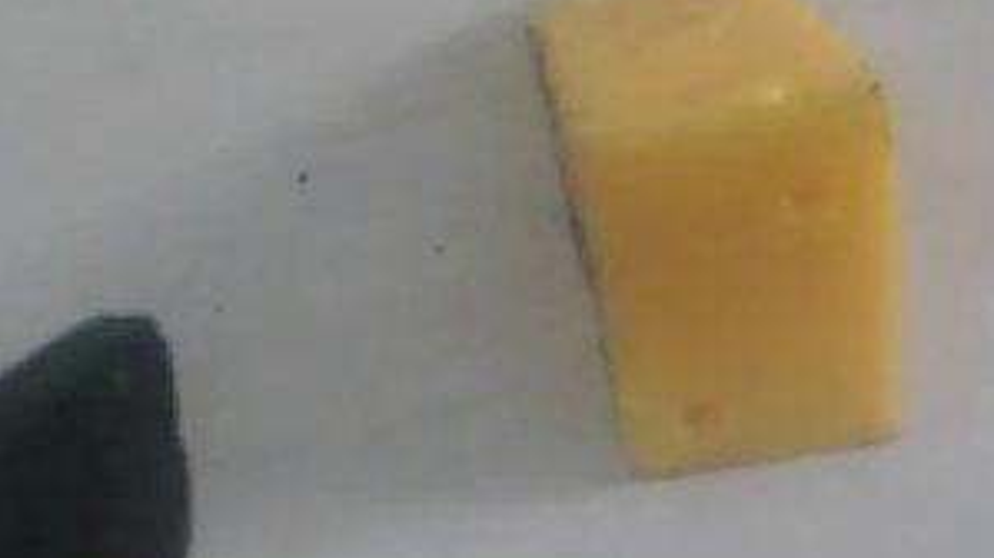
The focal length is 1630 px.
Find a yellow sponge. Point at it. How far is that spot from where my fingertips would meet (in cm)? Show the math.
Where the fingertips would meet: pixel (757, 488), depth ≈ 12.0 cm
Yellow sponge: pixel (716, 207), depth ≈ 15.8 cm
Forward = object depth - fingertip depth = 15.8 - 12.0 = 3.8 cm
Right of the fingertips ≈ -0.3 cm
Down from the fingertips ≈ -1.7 cm
Straight-line distance = √(forward² + right² + down²) = √(3.8² + (-0.3)² + (-1.7)²) = 4.2 cm
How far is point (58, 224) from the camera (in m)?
0.211
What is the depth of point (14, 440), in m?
0.095
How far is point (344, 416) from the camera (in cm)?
19.4
